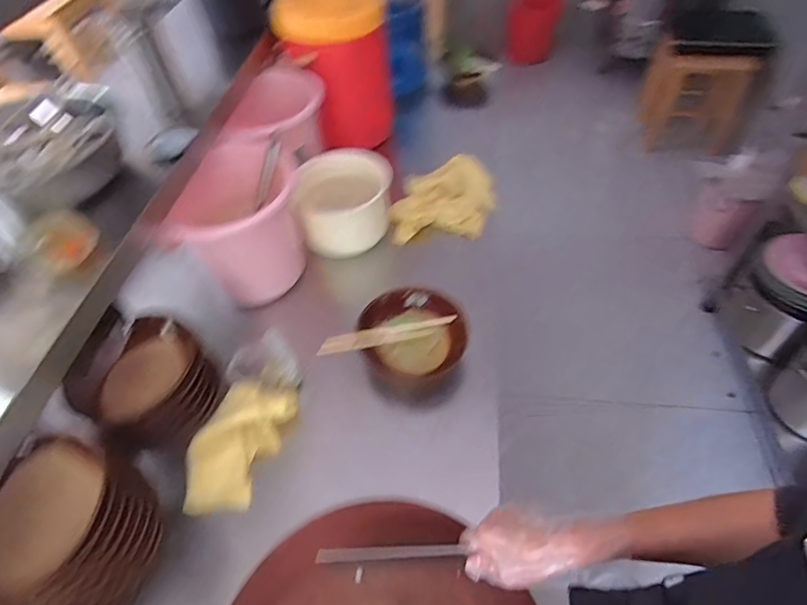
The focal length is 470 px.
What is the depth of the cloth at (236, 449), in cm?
71.2
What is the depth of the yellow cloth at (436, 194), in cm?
105.4
